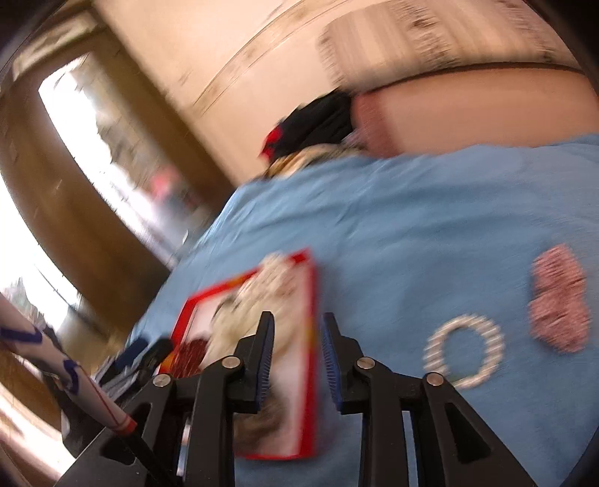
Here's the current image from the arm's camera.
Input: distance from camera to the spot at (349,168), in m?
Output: roughly 0.514 m
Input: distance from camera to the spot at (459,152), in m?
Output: roughly 0.337 m
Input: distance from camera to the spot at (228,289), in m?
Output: roughly 0.385 m
